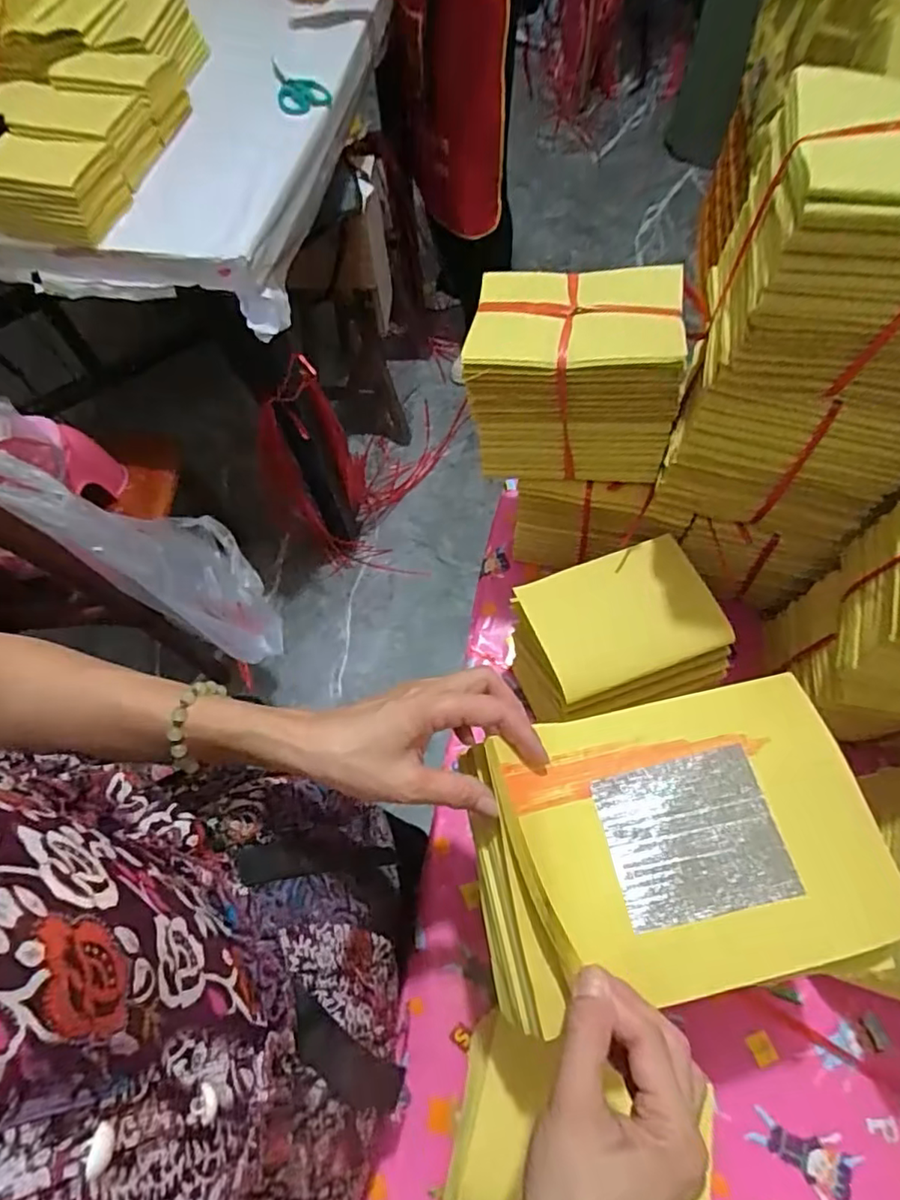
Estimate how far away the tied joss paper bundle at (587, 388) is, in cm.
51.8
